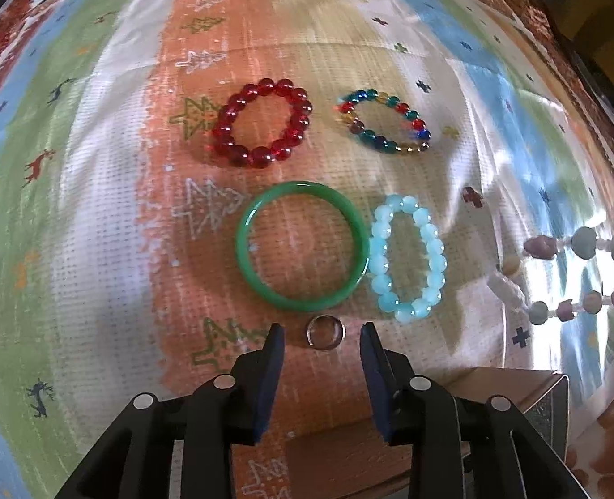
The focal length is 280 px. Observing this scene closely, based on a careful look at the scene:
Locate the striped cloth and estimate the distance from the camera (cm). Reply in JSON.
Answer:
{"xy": [93, 193], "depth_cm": 13.2}

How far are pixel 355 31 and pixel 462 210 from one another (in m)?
0.21

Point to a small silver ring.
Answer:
(340,330)

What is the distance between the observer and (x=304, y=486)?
76 mm

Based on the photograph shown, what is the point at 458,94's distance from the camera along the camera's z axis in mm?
213

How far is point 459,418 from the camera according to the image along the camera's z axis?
0.06 meters

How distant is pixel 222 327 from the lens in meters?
0.13

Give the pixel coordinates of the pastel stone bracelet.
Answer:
(583, 240)

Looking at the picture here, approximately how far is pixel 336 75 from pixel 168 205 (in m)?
0.16

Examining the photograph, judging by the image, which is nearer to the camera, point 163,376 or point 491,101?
point 163,376

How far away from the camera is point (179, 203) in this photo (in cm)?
14.4

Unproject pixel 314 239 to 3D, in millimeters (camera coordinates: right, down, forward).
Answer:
(4, -6, 154)

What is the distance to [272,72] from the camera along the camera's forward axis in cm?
18.1

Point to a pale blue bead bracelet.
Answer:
(385, 283)

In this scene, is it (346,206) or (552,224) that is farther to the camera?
(552,224)

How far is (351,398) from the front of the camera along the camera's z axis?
13.3cm

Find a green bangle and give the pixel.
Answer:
(245, 256)

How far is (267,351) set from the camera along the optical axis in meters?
0.09

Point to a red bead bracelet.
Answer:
(227, 117)

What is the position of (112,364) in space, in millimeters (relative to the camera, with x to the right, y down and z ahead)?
(-106, 59, 111)

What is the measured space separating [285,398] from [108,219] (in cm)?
14.3

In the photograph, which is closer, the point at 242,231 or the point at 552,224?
the point at 242,231
